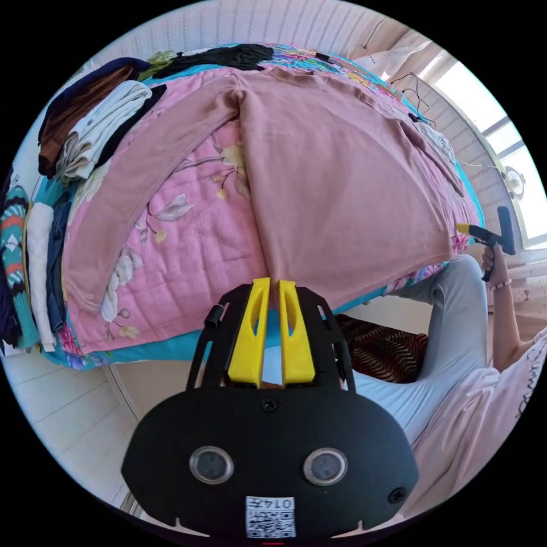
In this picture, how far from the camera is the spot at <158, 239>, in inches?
Roughly 7.0 in from the viewpoint.
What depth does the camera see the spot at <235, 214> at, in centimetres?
19.7 cm from the camera.
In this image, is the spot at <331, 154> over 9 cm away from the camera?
Yep
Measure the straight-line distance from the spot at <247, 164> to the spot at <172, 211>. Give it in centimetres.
roughly 12.6 cm
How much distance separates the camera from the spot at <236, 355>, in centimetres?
It's roughly 6.8 cm from the lens.
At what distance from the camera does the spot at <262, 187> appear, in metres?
Depth: 0.194 m.
